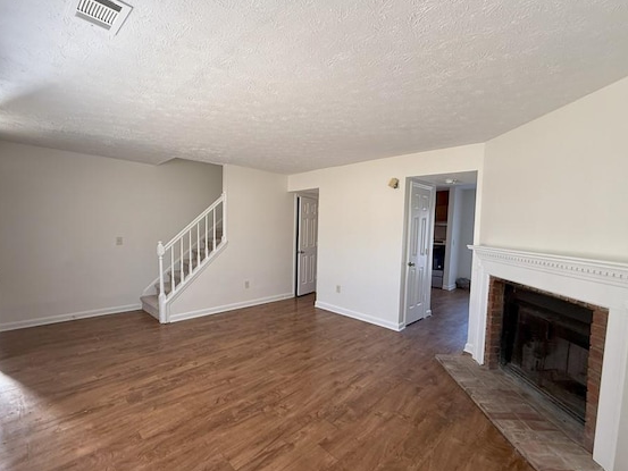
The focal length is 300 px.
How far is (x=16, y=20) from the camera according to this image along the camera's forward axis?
4.76 ft

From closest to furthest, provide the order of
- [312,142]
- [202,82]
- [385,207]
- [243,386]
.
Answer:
[202,82] < [243,386] < [312,142] < [385,207]

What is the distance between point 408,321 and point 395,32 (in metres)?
3.80

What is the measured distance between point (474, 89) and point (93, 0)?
217cm

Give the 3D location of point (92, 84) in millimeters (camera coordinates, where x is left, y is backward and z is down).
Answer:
(1528, -2102, -1034)

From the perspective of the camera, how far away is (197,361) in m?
3.08

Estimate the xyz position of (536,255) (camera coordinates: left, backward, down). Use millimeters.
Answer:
(-1736, -2349, 167)

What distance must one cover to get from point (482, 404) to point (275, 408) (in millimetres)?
1665

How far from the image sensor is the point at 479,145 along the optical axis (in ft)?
11.1

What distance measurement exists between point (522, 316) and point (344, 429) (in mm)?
1994

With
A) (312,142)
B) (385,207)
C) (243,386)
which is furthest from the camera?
(385,207)

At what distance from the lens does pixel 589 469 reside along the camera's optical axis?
5.74 ft

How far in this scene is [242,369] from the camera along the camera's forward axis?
2.93 meters

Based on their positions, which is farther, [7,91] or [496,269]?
[496,269]

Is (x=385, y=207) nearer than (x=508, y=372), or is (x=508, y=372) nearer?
(x=508, y=372)

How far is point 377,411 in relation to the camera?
7.58ft

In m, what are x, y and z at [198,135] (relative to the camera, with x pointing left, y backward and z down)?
(1.24, -3.25, -1.06)

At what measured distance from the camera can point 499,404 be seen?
237 centimetres

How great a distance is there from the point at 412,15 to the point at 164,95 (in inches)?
70.3

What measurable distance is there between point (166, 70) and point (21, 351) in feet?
11.4

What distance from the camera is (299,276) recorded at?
603 cm

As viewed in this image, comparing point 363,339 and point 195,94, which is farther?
point 363,339

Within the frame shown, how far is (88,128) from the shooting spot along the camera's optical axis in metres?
3.12
